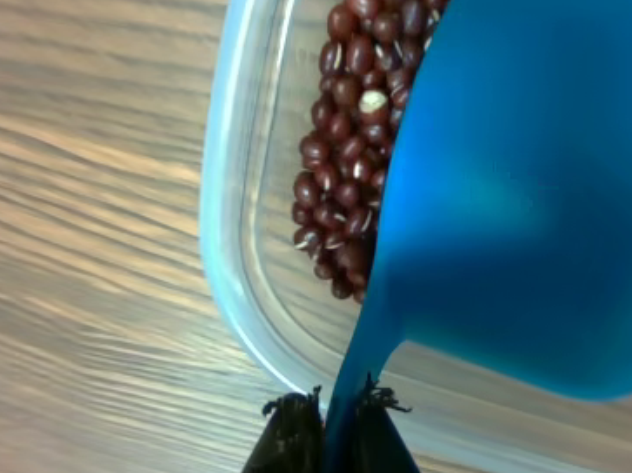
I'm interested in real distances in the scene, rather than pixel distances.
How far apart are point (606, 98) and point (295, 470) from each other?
3.51 inches

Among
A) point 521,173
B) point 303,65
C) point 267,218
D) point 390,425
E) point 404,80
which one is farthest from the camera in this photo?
point 267,218

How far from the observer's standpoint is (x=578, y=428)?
191mm

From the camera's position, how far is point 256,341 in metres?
0.207

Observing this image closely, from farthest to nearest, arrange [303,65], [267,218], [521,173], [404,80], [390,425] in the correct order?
[267,218] → [303,65] → [404,80] → [521,173] → [390,425]

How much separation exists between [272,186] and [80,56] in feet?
0.246

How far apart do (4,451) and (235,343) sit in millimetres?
128

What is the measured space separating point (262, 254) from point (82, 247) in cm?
6.8

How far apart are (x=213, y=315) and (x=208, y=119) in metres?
0.071

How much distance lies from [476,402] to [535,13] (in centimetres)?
13.6

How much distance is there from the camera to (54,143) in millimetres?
197

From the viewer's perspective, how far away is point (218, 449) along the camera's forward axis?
229 mm

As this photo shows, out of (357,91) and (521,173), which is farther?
(357,91)

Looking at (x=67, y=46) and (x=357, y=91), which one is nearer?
(x=357, y=91)

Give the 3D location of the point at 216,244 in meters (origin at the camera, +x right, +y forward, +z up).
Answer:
(-0.034, 0.196, -0.003)

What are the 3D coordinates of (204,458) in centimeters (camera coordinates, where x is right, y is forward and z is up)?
(-4.4, 23.2, -8.9)

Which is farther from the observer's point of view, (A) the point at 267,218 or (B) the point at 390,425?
(A) the point at 267,218

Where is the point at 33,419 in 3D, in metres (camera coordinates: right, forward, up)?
(-0.118, 0.245, -0.077)

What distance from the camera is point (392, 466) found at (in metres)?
0.068

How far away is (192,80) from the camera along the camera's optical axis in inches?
7.05

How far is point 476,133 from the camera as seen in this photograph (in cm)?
10.9

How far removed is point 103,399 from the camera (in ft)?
0.763

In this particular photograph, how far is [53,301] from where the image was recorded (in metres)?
0.221
